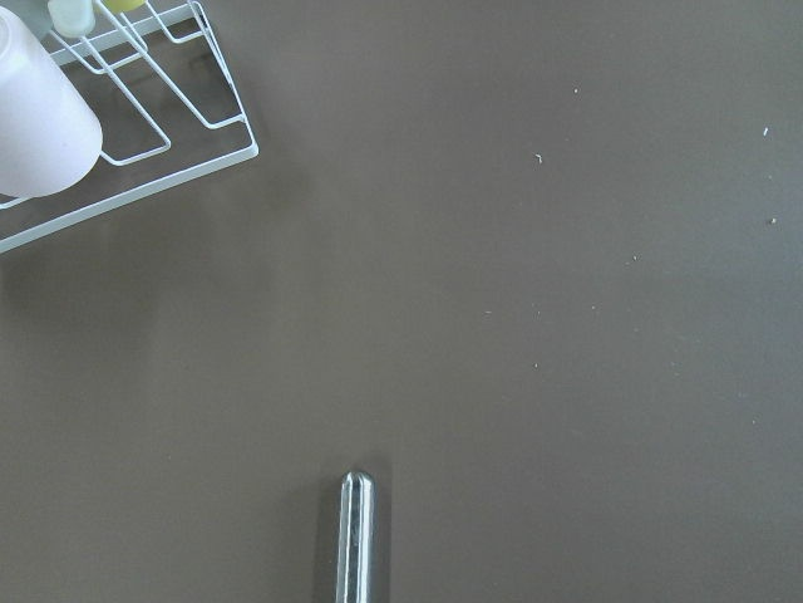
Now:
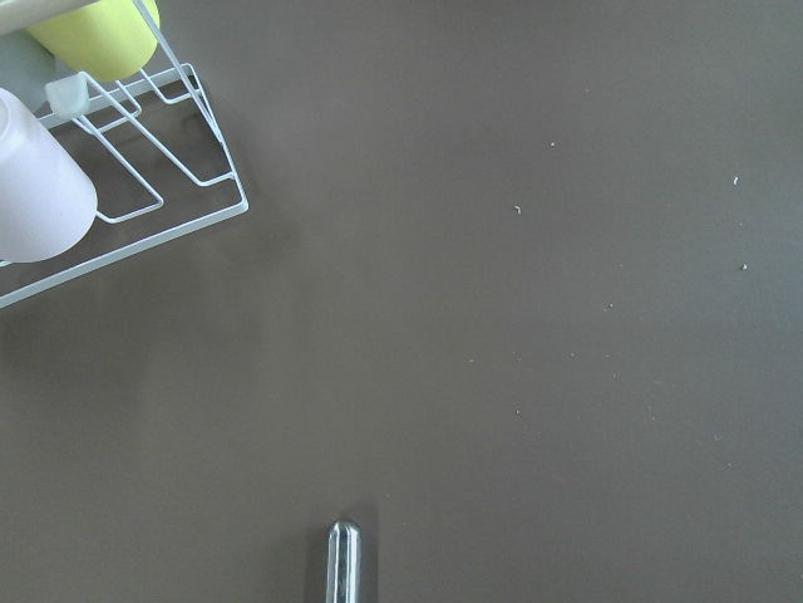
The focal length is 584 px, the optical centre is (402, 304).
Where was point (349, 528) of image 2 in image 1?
[362, 478]
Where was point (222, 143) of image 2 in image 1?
[232, 85]
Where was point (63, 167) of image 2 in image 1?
[67, 95]
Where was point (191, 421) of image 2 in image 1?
[199, 370]
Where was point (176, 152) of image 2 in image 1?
[183, 94]
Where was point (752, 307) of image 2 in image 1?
[780, 261]
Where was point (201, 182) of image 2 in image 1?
[210, 124]
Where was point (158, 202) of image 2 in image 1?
[166, 145]
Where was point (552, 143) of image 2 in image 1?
[576, 90]
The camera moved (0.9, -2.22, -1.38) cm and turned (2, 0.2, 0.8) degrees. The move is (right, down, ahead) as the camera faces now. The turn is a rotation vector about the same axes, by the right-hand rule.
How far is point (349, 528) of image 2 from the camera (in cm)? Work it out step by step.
Match in image 1: (362, 478)
Lens distortion: small
Without the rotation = (362, 478) rotated by (-2, -0.2, -0.8) degrees = (362, 501)
Disparity in y = 501 - 528 = -27 px
Pixels from centre = 501 - 304 = 197 px
Depth = (focal length * move down - pixels from centre * move ahead) / disparity = (584 * (-2.22) - 197 * (-1.38)) / (-27) = (-1296.48 - (-271.86)) / (-27) = -1024.62 / (-27) = 37.9 cm
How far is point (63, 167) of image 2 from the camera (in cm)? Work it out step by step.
Match in image 1: (67, 95)
Lens distortion: small
Without the rotation = (67, 95) rotated by (-2, -0.2, -0.8) degrees = (65, 122)
Disparity in y = 122 - 167 = -45 px
Pixels from centre = 122 - 304 = -182 px
Depth = (focal length * move down - pixels from centre * move ahead) / disparity = (584 * (-2.22) - (-182) * (-1.38)) / (-45) = (-1296.48 - 251.16) / (-45) = -1547.64 / (-45) = 34.4 cm
